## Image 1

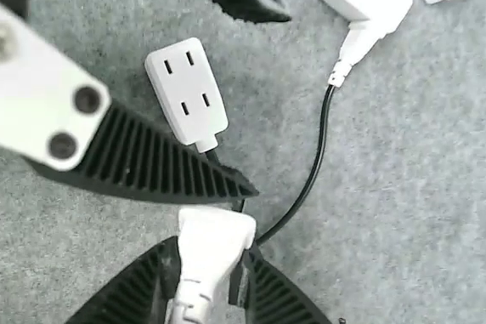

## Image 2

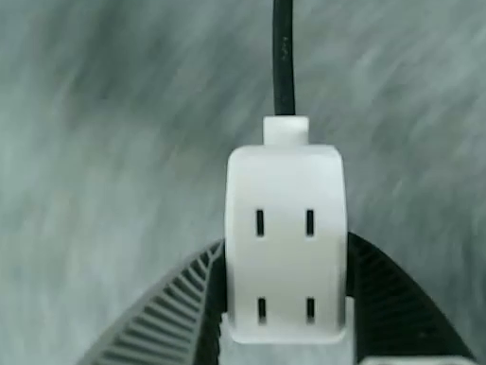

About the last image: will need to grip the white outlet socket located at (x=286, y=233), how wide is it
approx. 3.1 centimeters

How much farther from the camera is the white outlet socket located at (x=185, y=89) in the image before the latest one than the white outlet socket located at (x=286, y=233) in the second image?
8.9 centimeters

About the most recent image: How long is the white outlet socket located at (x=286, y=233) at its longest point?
approx. 5.9 centimeters

